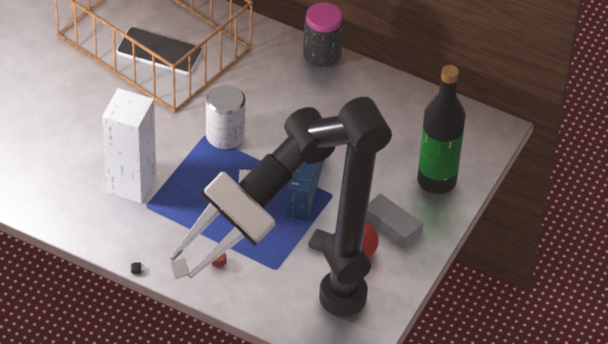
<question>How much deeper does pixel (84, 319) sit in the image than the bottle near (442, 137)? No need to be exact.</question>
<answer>0.7 m</answer>
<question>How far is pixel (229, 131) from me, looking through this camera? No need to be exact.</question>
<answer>4.2 m</answer>
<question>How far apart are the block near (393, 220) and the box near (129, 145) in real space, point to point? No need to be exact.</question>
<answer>0.5 m</answer>
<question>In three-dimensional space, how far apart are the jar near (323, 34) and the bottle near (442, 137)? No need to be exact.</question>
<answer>0.4 m</answer>
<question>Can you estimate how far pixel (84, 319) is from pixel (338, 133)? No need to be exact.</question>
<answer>1.3 m</answer>
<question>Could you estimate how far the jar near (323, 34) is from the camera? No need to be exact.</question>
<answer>4.4 m</answer>
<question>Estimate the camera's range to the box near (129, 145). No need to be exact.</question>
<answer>4.1 m</answer>
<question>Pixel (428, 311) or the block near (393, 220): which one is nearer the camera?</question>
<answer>the block near (393, 220)</answer>
